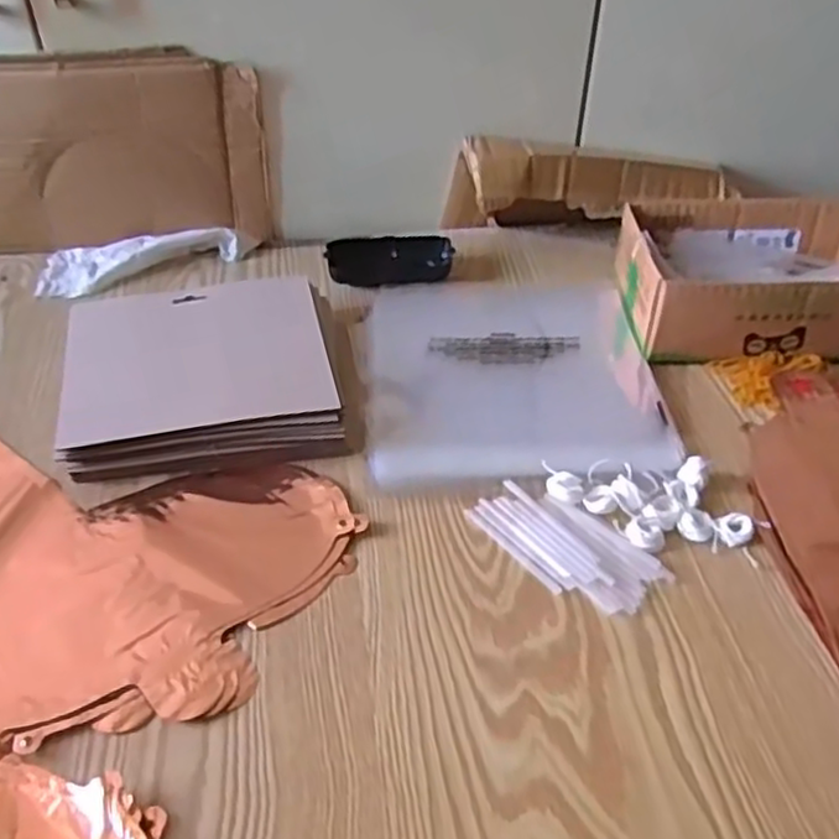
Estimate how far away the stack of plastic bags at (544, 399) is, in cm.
62.9
